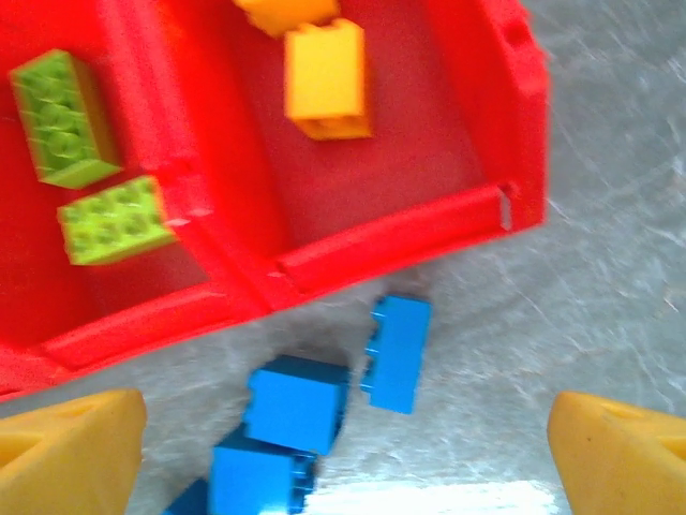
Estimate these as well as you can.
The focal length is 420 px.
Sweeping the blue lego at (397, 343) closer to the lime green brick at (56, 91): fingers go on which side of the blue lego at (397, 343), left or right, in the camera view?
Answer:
right
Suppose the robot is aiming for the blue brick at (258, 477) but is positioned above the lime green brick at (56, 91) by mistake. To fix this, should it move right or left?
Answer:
right
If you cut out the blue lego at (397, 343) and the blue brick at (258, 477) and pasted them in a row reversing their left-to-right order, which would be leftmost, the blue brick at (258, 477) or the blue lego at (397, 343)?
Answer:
the blue lego
